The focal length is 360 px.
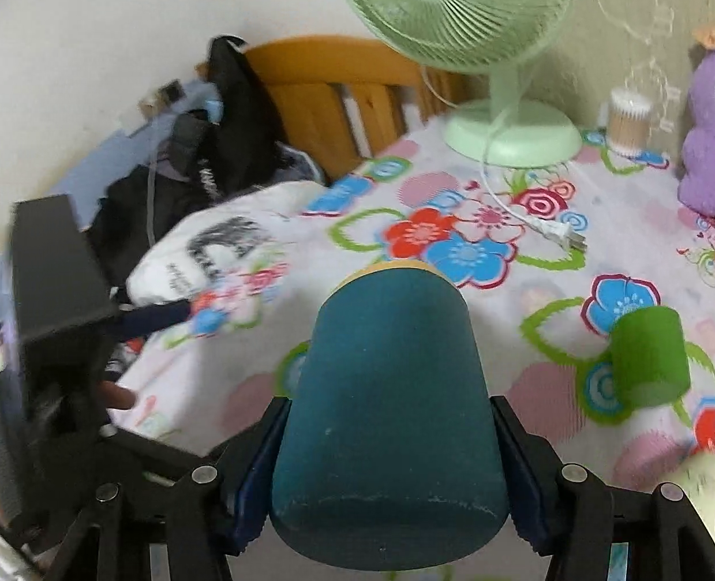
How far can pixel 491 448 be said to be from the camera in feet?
0.267

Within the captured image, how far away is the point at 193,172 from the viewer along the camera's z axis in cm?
78.8

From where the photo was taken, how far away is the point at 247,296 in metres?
0.315

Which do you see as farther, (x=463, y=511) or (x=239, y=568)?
(x=239, y=568)

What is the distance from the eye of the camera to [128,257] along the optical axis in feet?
2.747

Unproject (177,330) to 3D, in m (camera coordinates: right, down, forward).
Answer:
(-0.176, 0.037, 0.314)

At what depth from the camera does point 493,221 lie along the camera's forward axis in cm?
29.4

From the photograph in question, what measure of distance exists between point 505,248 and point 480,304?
0.061m

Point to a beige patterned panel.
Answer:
(650,28)

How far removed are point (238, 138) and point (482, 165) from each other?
0.636m

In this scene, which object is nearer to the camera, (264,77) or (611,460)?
(611,460)

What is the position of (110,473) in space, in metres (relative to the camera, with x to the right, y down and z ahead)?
(-0.095, 0.065, 0.096)

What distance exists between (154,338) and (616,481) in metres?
0.401

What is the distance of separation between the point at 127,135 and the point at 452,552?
1337mm

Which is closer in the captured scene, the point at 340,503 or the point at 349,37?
the point at 340,503

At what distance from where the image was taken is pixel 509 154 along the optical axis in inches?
13.38

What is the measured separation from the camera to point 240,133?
0.766m

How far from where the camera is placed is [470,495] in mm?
67
